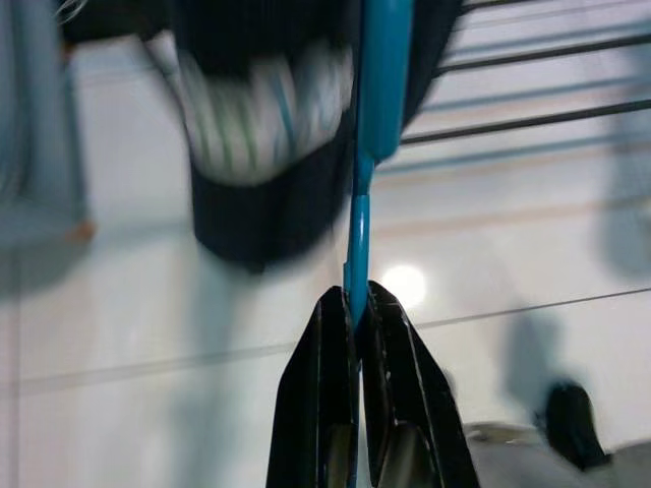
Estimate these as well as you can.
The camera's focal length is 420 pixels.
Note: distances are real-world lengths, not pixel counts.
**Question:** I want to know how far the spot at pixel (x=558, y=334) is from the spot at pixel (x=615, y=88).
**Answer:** The spot at pixel (x=558, y=334) and the spot at pixel (x=615, y=88) sit about 18.5 in from each other.

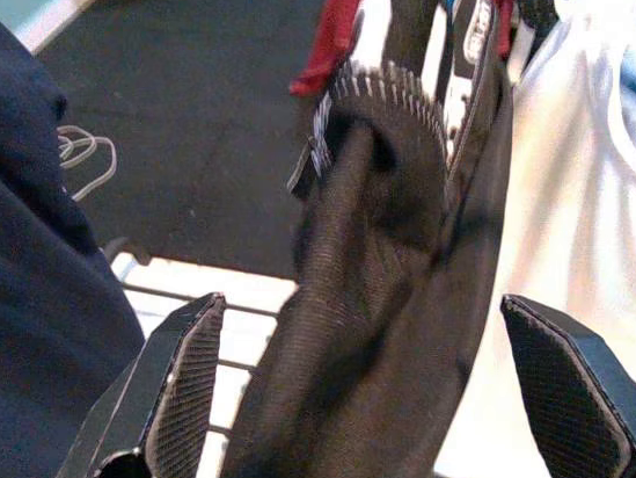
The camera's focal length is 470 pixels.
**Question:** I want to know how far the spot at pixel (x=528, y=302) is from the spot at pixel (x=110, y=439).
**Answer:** The spot at pixel (x=528, y=302) and the spot at pixel (x=110, y=439) sit about 3.5 in from each other.

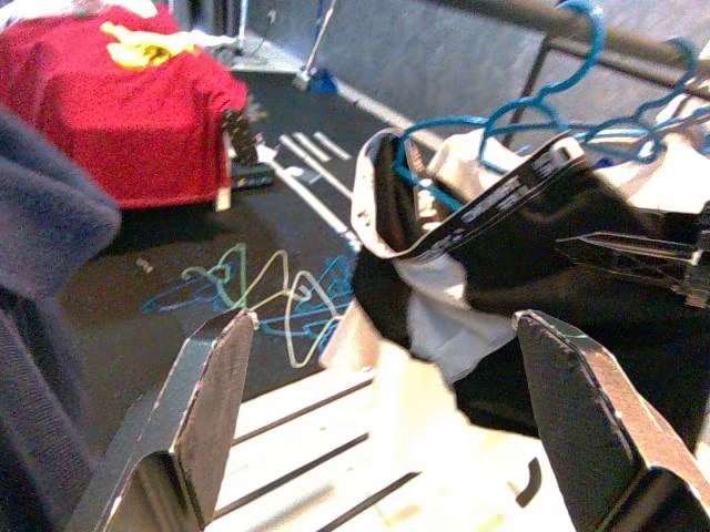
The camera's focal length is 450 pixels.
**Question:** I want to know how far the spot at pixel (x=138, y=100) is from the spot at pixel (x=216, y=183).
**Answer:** The spot at pixel (x=138, y=100) and the spot at pixel (x=216, y=183) sit about 10.7 in from each other.

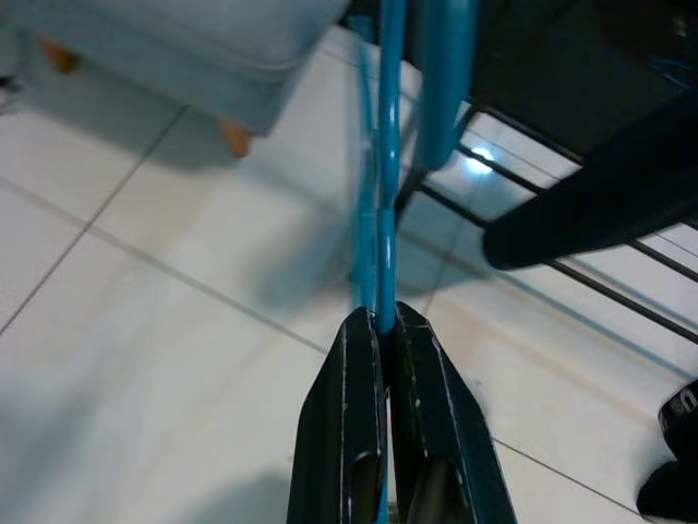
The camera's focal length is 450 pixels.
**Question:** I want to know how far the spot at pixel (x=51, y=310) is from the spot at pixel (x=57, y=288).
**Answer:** The spot at pixel (x=51, y=310) and the spot at pixel (x=57, y=288) sit about 1.3 in from each other.

